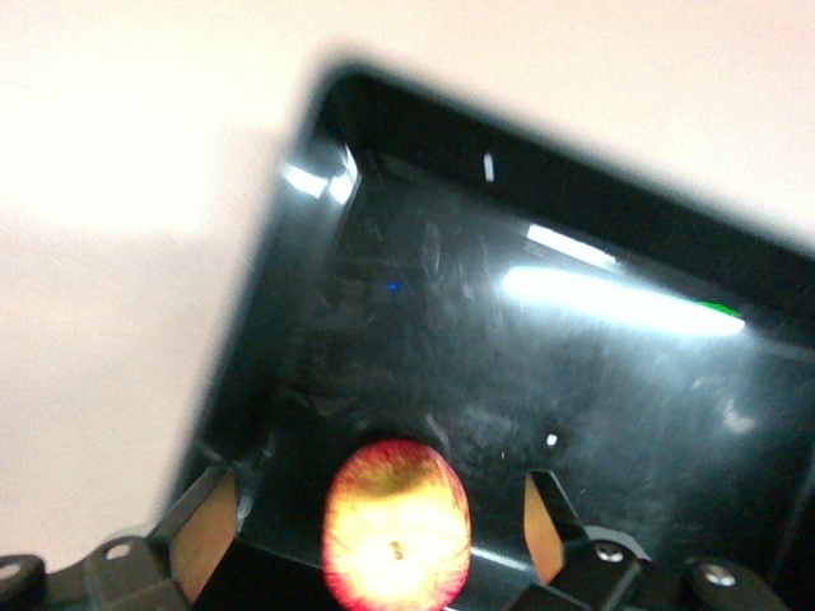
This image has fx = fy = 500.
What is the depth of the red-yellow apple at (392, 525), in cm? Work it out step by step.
Physical span: about 6.5 cm
Endpoints: (322, 525), (470, 525)
Span in pixels = 470 - 322 = 148 px
Depth = focal length * physical span / span in pixels = 500 * 6.5 / 148 = 22.0 cm
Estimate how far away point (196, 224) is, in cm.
25.8
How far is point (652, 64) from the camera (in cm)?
25.8
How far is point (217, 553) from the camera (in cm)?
13.7
